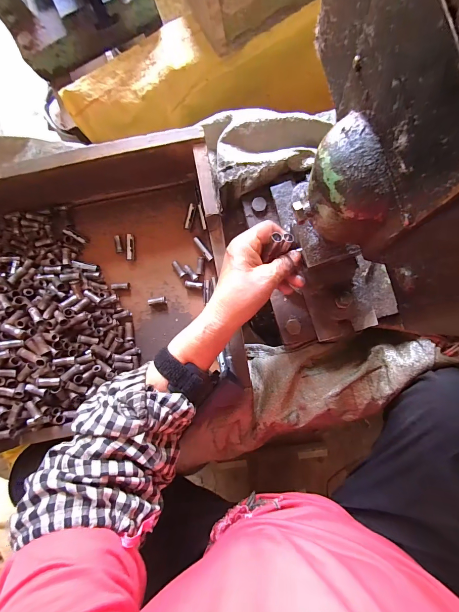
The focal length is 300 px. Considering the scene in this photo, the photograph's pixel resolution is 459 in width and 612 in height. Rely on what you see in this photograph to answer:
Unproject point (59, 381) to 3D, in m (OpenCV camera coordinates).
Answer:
(-0.209, 0.096, 0.373)

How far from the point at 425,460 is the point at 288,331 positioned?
0.714 ft

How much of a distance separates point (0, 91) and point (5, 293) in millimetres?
923

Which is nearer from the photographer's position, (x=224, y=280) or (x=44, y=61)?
(x=224, y=280)

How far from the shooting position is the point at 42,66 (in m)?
0.493

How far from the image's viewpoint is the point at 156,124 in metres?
0.537

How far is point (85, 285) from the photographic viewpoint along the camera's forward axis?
41.3cm

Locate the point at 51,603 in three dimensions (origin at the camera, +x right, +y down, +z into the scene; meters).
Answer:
(-0.118, 0.199, 0.193)

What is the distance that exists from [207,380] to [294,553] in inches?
7.28

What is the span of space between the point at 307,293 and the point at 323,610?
11.48 inches

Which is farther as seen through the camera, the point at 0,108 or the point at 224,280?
the point at 0,108

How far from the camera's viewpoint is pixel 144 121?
526mm

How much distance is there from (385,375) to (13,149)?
0.633 m

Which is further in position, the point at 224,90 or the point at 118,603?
the point at 224,90

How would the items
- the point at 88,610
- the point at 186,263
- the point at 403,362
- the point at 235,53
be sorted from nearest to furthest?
the point at 88,610 < the point at 403,362 < the point at 186,263 < the point at 235,53

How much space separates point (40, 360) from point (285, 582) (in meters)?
0.349

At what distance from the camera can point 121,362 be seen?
0.413 m

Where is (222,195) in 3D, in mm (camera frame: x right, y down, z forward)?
(-8, -153, 425)

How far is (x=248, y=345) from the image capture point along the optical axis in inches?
18.33

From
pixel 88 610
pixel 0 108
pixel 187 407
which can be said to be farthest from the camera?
pixel 0 108

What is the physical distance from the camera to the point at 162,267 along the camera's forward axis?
0.440 metres

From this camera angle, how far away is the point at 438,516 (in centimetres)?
30.8

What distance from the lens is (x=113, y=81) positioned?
0.487 m
